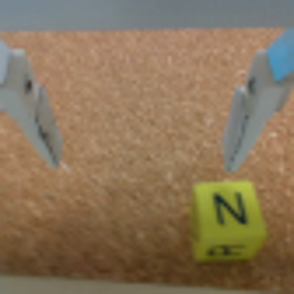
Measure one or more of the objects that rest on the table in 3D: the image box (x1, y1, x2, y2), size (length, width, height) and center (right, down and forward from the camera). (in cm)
1. yellow letter cube: [192, 182, 266, 262], [3.7, 3.6, 3.5], [4.5, 4.5, 21.8] cm

